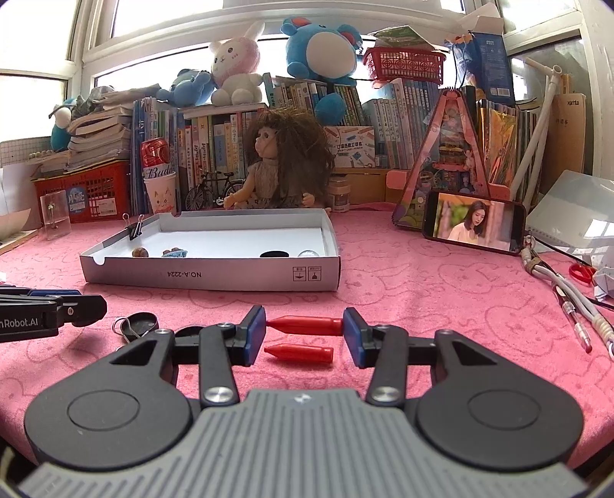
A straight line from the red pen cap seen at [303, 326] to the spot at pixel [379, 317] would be 109mm long.
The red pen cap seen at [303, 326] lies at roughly 139mm from the camera.
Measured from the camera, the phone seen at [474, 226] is 377mm away.
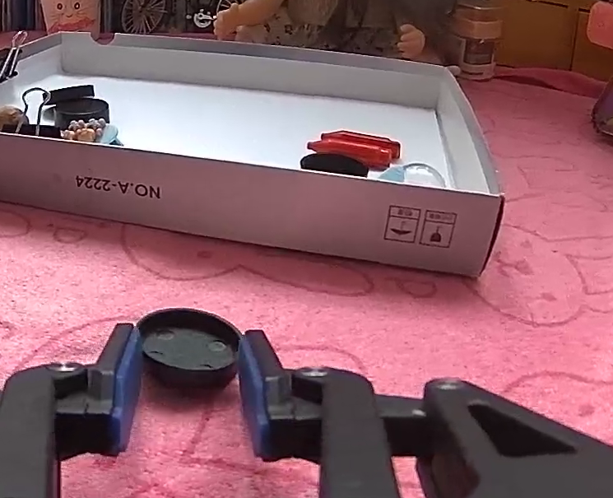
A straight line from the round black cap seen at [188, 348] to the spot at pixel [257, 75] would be 309mm long.
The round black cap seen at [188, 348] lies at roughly 163mm from the camera.
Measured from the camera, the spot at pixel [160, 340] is 164mm away.
